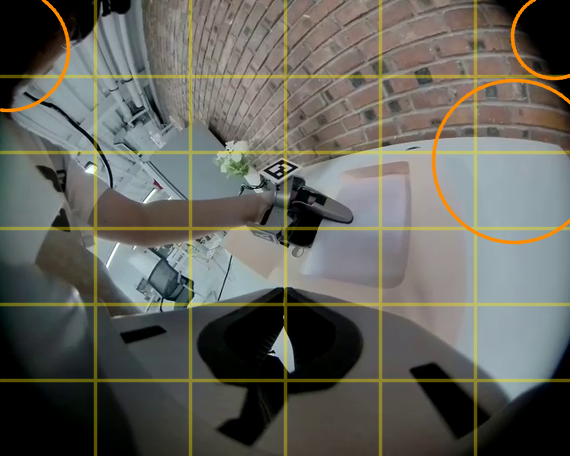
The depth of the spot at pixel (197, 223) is 0.211m.
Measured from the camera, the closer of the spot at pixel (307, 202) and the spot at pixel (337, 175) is the spot at pixel (307, 202).
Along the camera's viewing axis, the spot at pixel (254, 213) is 0.241m out.
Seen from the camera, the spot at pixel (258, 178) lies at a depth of 0.589m.
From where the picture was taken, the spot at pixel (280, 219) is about 0.224m away.
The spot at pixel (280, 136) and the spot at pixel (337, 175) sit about 0.414m from each other.
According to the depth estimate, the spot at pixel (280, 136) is 0.633m from the camera.
